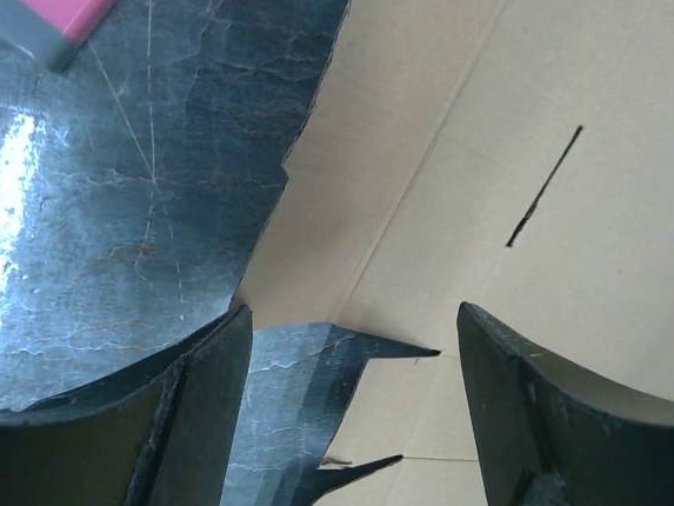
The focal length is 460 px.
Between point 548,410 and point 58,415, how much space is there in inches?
3.05

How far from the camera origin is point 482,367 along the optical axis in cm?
11.9

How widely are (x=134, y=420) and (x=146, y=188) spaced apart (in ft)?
0.33

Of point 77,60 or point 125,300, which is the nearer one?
point 77,60

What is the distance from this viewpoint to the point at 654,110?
0.760 ft

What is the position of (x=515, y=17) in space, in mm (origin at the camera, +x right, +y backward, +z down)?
(74, -186, -97)

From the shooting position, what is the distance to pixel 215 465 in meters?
0.12

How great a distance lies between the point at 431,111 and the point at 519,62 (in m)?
0.05

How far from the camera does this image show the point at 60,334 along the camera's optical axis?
0.16m

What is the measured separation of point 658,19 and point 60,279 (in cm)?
27.8

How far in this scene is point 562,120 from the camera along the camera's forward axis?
21.3 centimetres

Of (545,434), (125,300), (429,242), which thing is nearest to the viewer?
(545,434)

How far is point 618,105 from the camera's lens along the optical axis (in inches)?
8.72

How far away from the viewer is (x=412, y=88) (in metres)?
0.18

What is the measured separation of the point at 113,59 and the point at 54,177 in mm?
41

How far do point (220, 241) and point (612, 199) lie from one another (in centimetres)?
21.1

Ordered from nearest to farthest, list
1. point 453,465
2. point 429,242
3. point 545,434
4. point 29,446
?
1. point 29,446
2. point 545,434
3. point 429,242
4. point 453,465

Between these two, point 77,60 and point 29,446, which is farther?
point 77,60

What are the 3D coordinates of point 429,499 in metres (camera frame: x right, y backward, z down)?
(0.052, -0.253, 0.138)

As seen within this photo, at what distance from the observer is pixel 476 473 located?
0.26m

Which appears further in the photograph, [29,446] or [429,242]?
[429,242]

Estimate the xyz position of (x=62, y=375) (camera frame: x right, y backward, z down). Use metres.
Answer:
(-0.095, -0.162, 0.043)

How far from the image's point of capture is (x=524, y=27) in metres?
0.19
